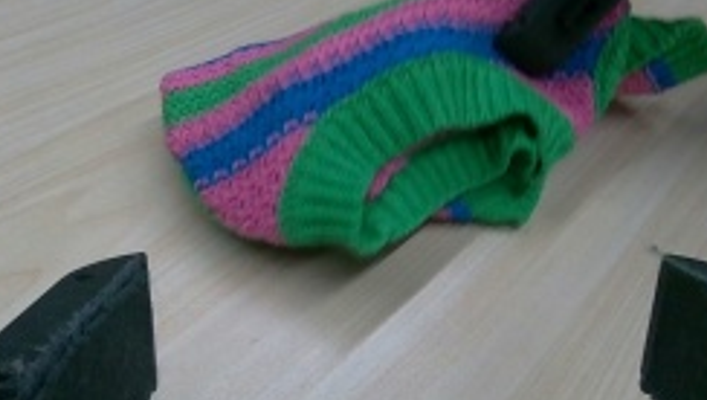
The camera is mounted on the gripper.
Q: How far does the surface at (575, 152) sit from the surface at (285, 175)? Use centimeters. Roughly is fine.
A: 13 centimeters.
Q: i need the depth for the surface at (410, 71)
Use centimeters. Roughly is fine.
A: 19 centimeters.
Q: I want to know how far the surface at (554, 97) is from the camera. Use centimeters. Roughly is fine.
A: 21 centimeters.
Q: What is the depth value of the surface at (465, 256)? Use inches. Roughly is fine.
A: 8 inches.
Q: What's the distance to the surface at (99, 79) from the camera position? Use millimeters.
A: 264 millimeters.
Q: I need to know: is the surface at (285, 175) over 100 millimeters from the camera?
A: Yes.
